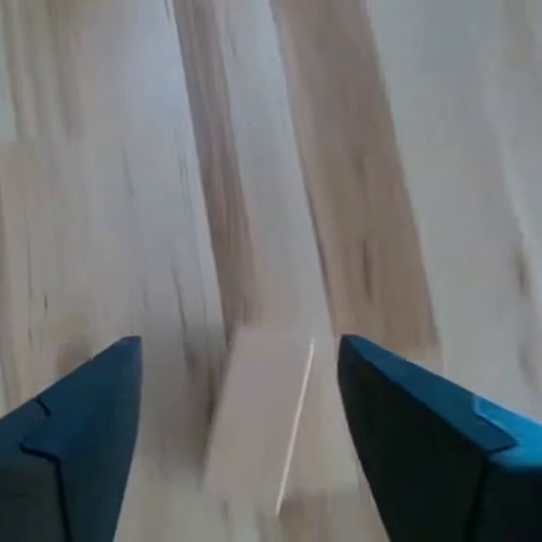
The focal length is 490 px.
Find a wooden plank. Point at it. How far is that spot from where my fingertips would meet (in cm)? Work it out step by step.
Where the fingertips would meet: at (246, 355), depth ≈ 10.9 cm
Wooden plank: at (268, 371), depth ≈ 19.2 cm
Ahead = object depth - fingertip depth = 19.2 - 10.9 = 8.3 cm
Right of the fingertips ≈ 1.7 cm
Down from the fingertips ≈ 2.0 cm
Total distance = √(ahead² + right² + down²) = √(8.3² + 1.7² + 2.0²) = 8.7 cm
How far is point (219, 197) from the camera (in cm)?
21.3
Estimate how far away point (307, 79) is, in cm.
21.9
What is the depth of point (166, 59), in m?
0.22
